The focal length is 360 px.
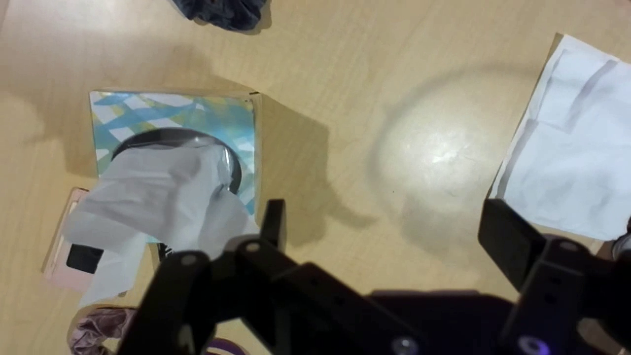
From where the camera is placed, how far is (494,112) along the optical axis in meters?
0.416

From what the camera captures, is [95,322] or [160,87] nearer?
[160,87]

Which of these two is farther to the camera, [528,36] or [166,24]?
[528,36]

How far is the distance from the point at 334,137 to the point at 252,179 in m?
0.154

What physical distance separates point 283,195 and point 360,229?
101mm

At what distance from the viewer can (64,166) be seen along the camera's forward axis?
14.93 inches

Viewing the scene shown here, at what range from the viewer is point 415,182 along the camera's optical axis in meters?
0.427

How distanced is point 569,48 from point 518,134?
105 mm

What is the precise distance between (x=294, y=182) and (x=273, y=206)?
26.4 centimetres

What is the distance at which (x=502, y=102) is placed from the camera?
414mm

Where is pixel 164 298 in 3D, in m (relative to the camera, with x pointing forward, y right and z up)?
(0.092, -0.039, -0.031)

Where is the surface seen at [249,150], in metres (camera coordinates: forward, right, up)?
(0.267, -0.050, 0.021)

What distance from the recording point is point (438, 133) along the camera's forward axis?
1.361 feet

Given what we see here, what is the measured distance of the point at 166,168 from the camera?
204 millimetres

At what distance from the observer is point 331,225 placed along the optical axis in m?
0.430

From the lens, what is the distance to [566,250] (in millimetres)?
114

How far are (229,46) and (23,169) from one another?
0.819ft

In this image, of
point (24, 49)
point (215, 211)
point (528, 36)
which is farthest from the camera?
point (528, 36)

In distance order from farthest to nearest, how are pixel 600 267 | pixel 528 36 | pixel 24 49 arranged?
pixel 528 36, pixel 24 49, pixel 600 267

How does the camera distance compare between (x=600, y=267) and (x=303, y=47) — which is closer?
(x=600, y=267)

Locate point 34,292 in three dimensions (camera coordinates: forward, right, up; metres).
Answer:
(0.412, -0.322, -0.129)

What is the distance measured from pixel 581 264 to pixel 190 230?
16.3 cm

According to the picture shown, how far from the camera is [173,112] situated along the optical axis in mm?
254
